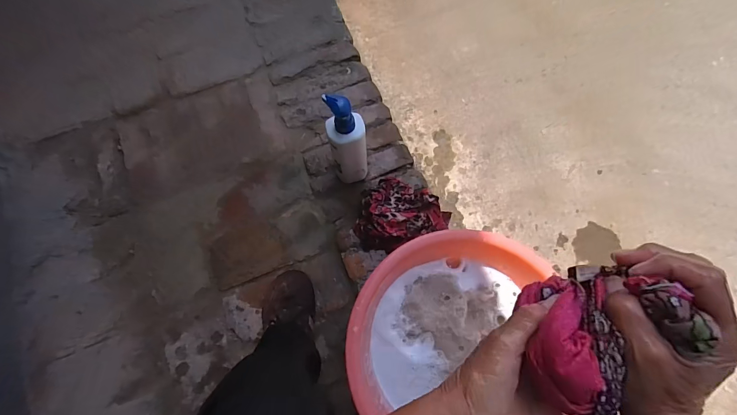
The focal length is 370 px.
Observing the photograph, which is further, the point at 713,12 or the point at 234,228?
the point at 713,12

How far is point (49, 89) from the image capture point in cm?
84.2

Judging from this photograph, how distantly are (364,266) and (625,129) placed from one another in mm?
746

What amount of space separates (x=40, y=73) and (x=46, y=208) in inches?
12.46

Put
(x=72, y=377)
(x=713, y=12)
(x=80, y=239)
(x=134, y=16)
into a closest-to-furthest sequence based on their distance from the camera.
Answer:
(x=72, y=377)
(x=80, y=239)
(x=134, y=16)
(x=713, y=12)

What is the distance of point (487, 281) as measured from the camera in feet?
2.18

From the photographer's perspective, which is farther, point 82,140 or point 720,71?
point 720,71

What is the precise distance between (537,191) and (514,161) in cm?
9.1

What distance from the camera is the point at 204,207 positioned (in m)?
0.79

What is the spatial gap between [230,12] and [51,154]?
53.0 centimetres

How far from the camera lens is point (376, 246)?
28.91 inches

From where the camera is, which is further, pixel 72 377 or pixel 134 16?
pixel 134 16

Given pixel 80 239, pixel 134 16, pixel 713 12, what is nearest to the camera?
pixel 80 239

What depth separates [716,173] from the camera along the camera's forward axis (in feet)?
2.86

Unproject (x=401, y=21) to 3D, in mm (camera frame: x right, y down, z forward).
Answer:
(90, -513, 1014)

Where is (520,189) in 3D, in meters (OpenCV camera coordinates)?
(0.359, -0.044, 0.868)

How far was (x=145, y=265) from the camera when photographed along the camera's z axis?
0.74 metres

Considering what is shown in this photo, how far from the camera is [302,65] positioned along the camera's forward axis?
2.924 ft

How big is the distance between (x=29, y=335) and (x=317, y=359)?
57.7cm

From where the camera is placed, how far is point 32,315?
70.6cm

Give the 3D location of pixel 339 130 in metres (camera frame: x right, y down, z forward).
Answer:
(-0.050, -0.130, 0.619)

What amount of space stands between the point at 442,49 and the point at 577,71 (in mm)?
357

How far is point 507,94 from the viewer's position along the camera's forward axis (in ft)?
3.11
